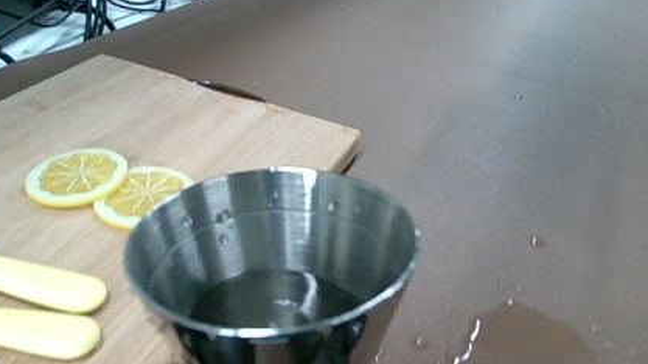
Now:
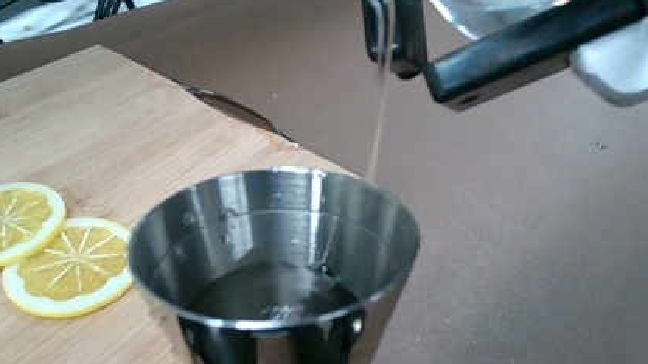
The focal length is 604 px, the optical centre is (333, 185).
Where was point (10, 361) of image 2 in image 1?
[122, 258]
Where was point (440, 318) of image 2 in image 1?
[425, 214]
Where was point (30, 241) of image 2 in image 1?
[108, 184]
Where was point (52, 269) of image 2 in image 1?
[131, 200]
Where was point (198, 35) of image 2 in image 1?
[178, 44]
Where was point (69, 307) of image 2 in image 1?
hidden
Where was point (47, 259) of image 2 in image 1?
[124, 194]
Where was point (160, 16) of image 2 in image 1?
[145, 30]
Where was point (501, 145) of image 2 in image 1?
[442, 102]
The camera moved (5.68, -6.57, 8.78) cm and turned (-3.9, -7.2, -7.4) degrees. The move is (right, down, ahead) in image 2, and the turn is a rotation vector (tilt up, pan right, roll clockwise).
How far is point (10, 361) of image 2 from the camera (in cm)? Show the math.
Same point in image 1: (122, 258)
Lens distortion: small
Without the rotation = (122, 258) rotated by (3.9, 7.2, 7.4) degrees = (200, 193)
Shift in x = 200 - 10 = 190 px
Pixels from centre = 200 - 333 = -133 px
Depth = (focal length * move right - pixels from centre * move ahead) / shift = (604 * 5.68 - (-133) * 8.78) / 190 = (3430.72 - (-1167.74)) / 190 = 4598.46 / 190 = 24.2 cm
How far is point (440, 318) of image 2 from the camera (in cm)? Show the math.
Same point in image 1: (425, 214)
Lens distortion: small
Without the rotation = (425, 214) rotated by (3.9, 7.2, 7.4) degrees = (502, 190)
Shift in y = 190 - 318 = -128 px
Pixels from centre = 190 - 185 = 5 px
Depth = (focal length * move down - pixels from centre * move ahead) / shift = (604 * (-6.57) - 5 * 8.78) / (-128) = (-3968.28 - 43.9) / (-128) = -4012.18 / (-128) = 31.3 cm
